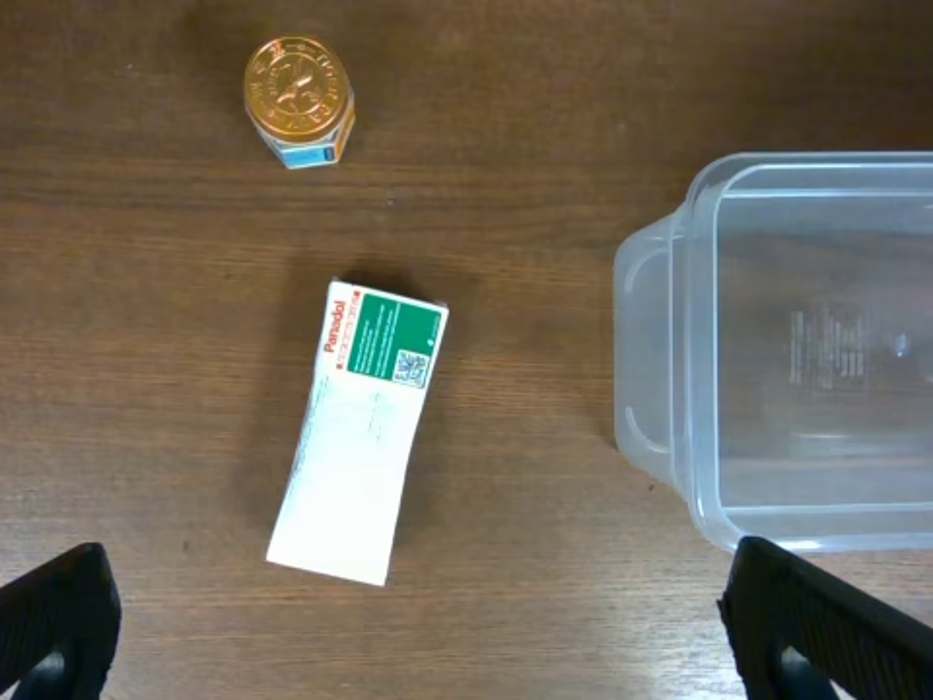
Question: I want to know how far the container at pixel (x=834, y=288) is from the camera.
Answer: ~12.3 inches

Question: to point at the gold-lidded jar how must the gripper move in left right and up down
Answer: left 1.9 inches, then up 2.2 inches

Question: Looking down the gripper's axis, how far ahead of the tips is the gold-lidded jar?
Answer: ~7.4 inches

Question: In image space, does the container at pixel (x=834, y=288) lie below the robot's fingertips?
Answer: no

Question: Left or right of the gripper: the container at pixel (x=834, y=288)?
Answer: right

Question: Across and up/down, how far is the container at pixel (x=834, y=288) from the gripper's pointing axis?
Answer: right 8.0 inches, then down 1.5 inches

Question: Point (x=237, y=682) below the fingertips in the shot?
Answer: yes

